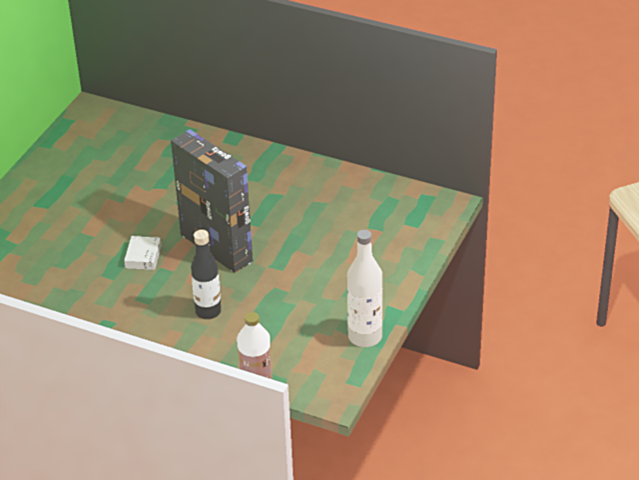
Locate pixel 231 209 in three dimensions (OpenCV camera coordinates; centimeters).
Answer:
(-20.1, -6.9, 384.4)

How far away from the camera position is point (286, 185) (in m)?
4.21

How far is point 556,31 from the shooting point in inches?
225.47

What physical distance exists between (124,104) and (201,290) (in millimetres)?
861

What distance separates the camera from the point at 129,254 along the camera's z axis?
157.22 inches

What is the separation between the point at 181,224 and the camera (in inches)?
159.37

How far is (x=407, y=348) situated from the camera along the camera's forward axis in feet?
15.14

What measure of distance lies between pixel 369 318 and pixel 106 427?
652mm

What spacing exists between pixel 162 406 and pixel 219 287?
576 millimetres

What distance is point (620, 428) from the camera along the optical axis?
4.38 m

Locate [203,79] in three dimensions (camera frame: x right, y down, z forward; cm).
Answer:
(-29.6, -40.7, 430.6)

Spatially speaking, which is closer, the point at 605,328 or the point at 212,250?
the point at 212,250

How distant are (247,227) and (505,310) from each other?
1.08 meters

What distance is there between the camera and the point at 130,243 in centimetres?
402.3

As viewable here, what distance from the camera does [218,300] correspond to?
3.84 meters

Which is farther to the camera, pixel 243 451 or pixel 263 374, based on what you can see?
pixel 263 374

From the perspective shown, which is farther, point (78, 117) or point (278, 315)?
point (78, 117)
